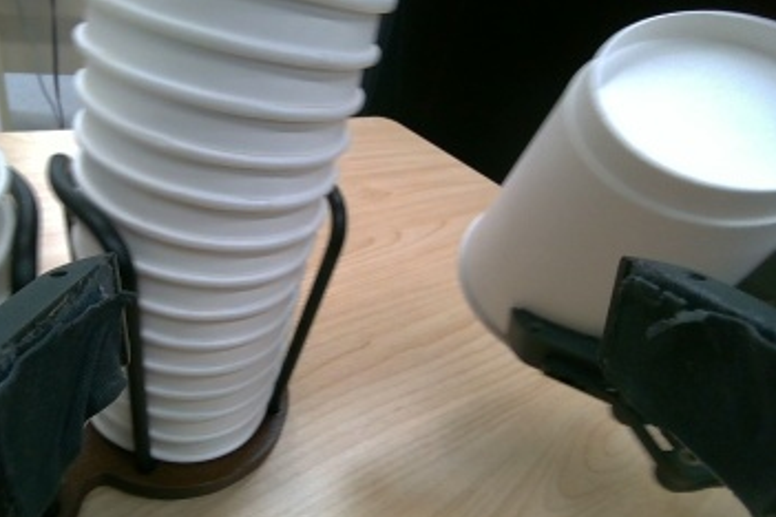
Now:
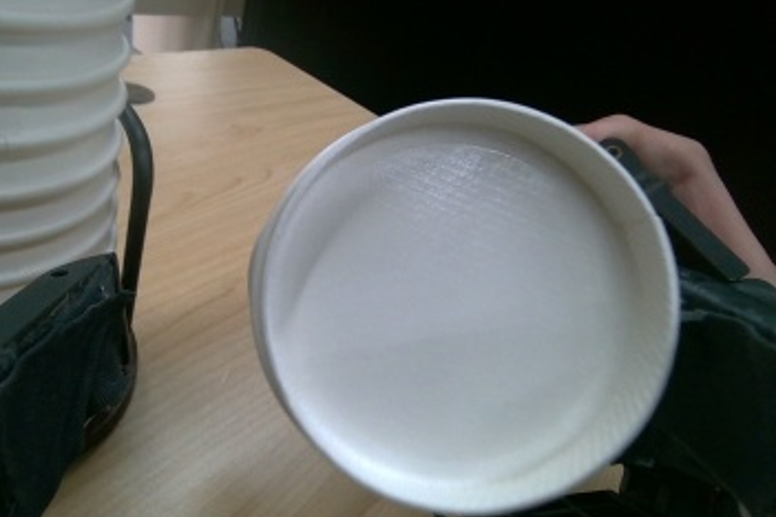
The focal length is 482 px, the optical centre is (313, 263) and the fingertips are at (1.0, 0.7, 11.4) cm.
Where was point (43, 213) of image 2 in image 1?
[267, 263]
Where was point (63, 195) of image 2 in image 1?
[283, 249]
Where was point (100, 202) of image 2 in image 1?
[301, 257]
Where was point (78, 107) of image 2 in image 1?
[315, 178]
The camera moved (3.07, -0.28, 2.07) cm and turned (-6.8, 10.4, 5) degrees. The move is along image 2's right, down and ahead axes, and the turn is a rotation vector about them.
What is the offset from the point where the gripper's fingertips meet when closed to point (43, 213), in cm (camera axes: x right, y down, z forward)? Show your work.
Match in image 1: (267, 263)
Lens distortion: small
Corrected for the turn = (267, 263) rotated by (6.8, -10.4, -5) degrees = (173, 213)
Parallax in x = 173 - 43 = 130 px
Pixels from centre = 173 - 313 = -140 px
Depth = (focal length × move right - pixels from centre × move ahead) / parallax = (482 × 3.07 - (-140) × 2.07) / 130 = (1479.74 - (-289.8)) / 130 = 1769.54 / 130 = 13.6 cm
Right of the camera = (x - centre x) × depth / focal length = (43 - 313) × 13.6 / 482 = -7.6 cm
Down from the camera = (y - centre y) × depth / focal length = (213 - 263) × 13.6 / 482 = -1.4 cm
From the fingertips = (right, down, depth) - fingertips = (-7.6, -1.4, 13.6) - (1.0, 0.7, 11.4) = (-8.6, -2.1, 2.2) cm
If I closed now, would that point be between the fingertips? no
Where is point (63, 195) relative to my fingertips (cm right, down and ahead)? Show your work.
Match in image 1: (283, 249)
Lens distortion: small
Corrected for the turn = (283, 249) rotated by (6.8, -10.4, -5) degrees = (189, 197)
Parallax in x = 189 - 63 = 126 px
Pixels from centre = 189 - 313 = -124 px
Depth = (focal length × move right - pixels from centre × move ahead) / parallax = (482 × 3.07 - (-124) × 2.07) / 126 = (1479.74 - (-256.68)) / 126 = 1736.42 / 126 = 13.8 cm
Right of the camera = (x - centre x) × depth / focal length = (63 - 313) × 13.8 / 482 = -7.2 cm
Down from the camera = (y - centre y) × depth / focal length = (195 - 263) × 13.8 / 482 = -1.9 cm
From the fingertips = (right, down, depth) - fingertips = (-7.2, -1.9, 13.8) - (1.0, 0.7, 11.4) = (-8.2, -2.6, 2.4) cm
If I closed now, would that point be between the fingertips? no
